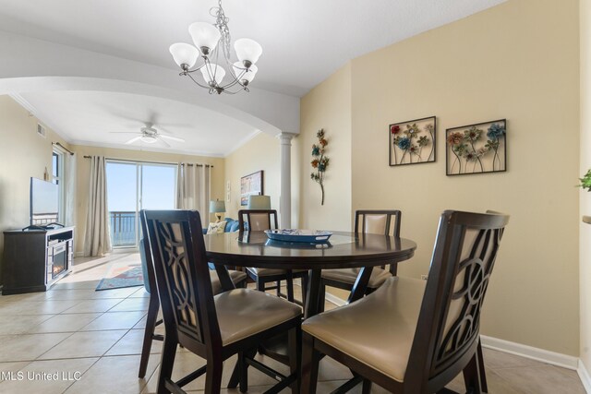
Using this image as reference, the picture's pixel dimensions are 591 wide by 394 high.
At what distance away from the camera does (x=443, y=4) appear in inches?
76.7

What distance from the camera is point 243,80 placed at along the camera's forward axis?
6.60 ft

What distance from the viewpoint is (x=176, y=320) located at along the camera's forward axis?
114 centimetres

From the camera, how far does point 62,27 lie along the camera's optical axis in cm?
213

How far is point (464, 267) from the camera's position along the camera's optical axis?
0.74 meters

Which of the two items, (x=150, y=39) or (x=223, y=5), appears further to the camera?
(x=150, y=39)

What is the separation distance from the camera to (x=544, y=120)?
5.80ft

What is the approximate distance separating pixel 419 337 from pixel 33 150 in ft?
17.7

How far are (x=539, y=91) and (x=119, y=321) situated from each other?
12.2ft

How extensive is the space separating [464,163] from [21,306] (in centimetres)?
434

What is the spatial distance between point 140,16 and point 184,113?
219 cm

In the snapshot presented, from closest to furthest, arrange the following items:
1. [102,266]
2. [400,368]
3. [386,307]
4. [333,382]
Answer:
[400,368], [386,307], [333,382], [102,266]

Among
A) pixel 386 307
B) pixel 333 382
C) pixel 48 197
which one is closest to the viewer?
pixel 386 307

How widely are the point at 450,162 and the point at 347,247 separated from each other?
139 cm

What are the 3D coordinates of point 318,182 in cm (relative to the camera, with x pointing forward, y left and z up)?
(316, -27, 17)

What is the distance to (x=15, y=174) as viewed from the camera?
3395 millimetres

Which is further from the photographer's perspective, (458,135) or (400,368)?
(458,135)

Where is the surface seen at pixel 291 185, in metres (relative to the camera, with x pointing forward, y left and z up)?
(3.71, 0.06, 0.15)

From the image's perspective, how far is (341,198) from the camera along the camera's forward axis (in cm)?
280

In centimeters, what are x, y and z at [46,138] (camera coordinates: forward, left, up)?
(443, 414, 97)

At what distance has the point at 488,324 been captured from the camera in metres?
1.97

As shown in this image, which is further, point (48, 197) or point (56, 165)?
point (56, 165)

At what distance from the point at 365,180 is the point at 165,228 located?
195 centimetres
